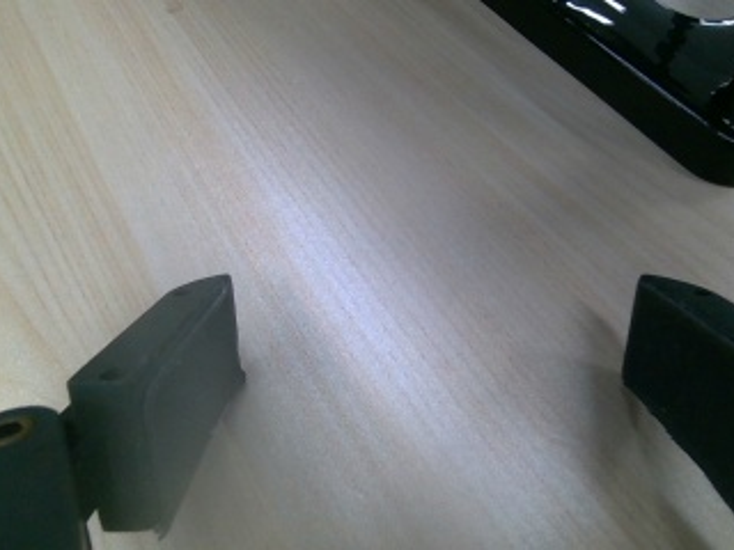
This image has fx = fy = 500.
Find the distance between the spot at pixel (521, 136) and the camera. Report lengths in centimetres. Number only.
13.2
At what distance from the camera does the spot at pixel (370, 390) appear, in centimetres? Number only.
10.2
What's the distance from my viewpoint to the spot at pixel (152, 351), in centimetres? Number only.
6.5
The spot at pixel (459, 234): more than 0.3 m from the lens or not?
no
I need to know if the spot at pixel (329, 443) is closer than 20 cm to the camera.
yes
